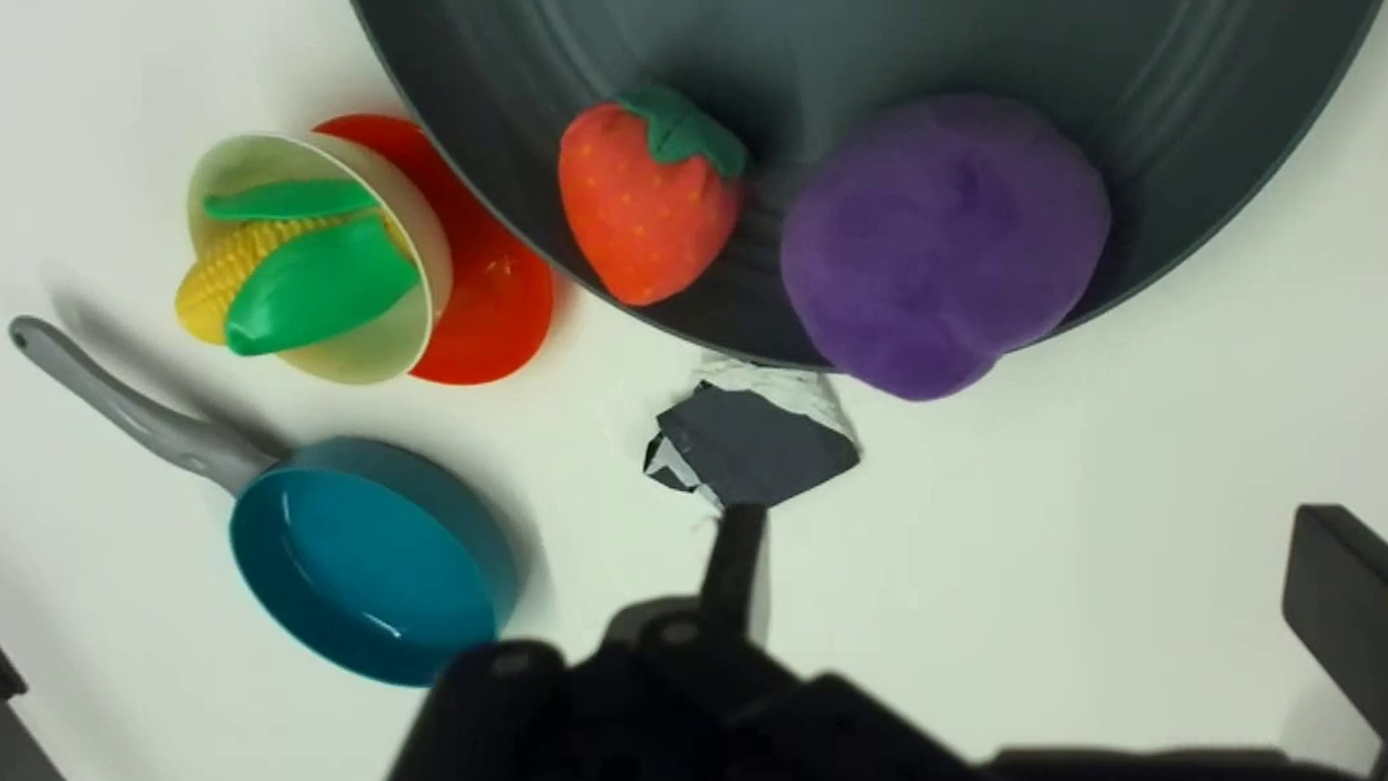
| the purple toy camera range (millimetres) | 221 |
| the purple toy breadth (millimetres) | 79 |
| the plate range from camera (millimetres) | 252 |
